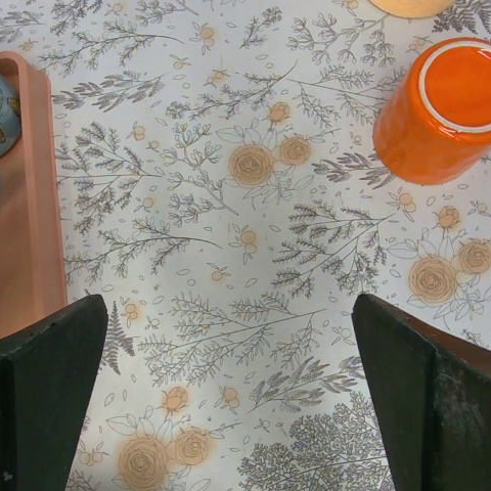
For someone facing the lens head-on, which arm, right or left, would have to reach across their body to touch the orange mug?
Right
Sideways bump of the orange mug with the gripper: trailing edge is left or right, camera view?
Left
